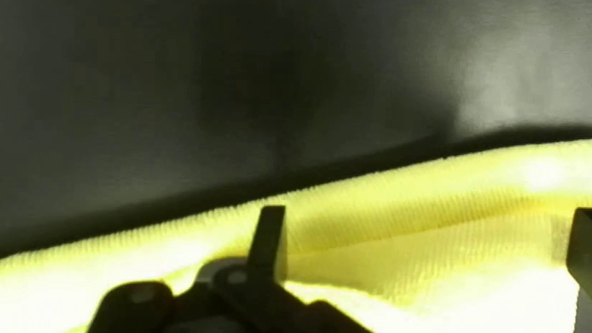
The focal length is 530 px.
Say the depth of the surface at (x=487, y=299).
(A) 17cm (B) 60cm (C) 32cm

(A)

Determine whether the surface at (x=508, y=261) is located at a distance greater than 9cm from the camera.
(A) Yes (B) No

(A)

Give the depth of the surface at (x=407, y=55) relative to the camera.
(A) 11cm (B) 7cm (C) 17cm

(C)

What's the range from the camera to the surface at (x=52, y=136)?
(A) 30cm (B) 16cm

(B)

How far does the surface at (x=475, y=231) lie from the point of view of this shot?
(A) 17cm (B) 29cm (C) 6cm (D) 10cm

(A)

